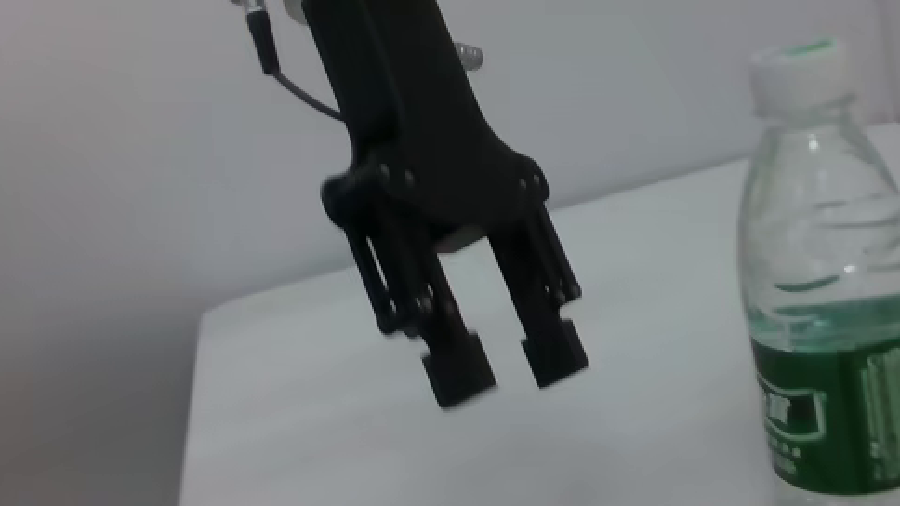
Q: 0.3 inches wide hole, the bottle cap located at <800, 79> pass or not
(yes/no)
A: no
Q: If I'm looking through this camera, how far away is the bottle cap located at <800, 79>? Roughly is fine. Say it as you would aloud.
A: fourteen inches
